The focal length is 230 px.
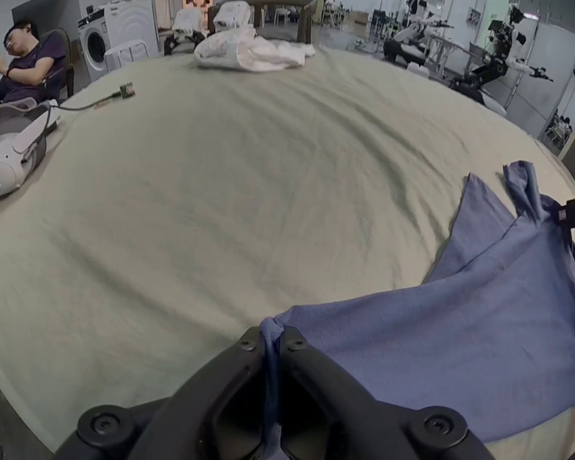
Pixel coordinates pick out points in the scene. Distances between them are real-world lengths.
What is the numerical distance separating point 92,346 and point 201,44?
626mm

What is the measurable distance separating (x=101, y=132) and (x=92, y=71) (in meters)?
2.460

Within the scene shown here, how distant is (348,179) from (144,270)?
0.712ft

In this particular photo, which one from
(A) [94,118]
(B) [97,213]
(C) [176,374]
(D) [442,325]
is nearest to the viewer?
(C) [176,374]

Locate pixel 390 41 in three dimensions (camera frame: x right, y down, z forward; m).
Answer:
(1.705, -2.980, 2.691)

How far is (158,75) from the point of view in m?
0.441

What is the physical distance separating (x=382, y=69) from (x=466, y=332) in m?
0.779

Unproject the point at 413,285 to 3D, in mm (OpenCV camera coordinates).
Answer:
(108, 47, 179)

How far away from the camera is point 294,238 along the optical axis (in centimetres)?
19.4

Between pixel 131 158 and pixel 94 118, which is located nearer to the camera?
pixel 131 158

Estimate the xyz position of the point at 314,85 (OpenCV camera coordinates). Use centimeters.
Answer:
(5.8, -29.2, 41.3)

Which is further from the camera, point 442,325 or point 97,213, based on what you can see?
point 97,213

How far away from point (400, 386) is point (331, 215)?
0.154 meters

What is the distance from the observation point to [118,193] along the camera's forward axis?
0.206 metres

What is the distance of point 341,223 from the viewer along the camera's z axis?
8.24 inches

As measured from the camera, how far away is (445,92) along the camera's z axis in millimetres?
606

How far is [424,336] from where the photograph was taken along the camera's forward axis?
0.148 m

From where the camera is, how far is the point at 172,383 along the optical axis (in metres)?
0.119

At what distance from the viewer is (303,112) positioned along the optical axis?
1.078 feet

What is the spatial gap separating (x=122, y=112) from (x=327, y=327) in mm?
459

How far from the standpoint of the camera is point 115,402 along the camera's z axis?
101mm

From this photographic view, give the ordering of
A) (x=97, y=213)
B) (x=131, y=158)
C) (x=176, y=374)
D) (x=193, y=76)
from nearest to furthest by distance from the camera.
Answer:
(x=176, y=374)
(x=97, y=213)
(x=131, y=158)
(x=193, y=76)

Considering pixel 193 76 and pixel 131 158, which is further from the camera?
pixel 193 76
